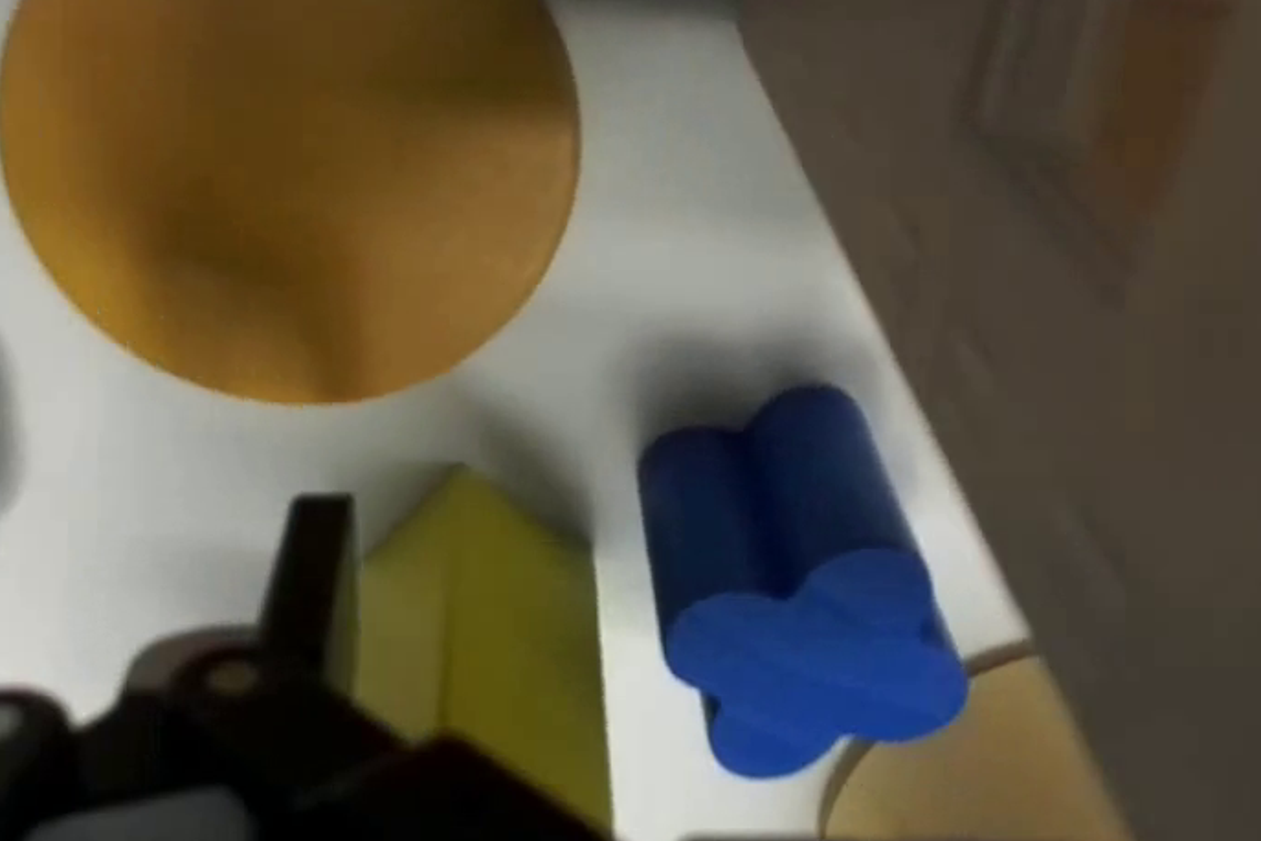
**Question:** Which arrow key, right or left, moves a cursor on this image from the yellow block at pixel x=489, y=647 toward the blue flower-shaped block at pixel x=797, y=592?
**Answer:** right

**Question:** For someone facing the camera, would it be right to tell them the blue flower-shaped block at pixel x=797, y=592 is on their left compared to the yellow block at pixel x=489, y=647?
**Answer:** yes

